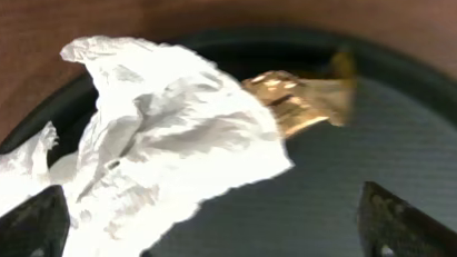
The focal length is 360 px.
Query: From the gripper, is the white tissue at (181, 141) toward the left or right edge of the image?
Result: Left
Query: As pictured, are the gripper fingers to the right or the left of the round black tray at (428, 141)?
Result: Left
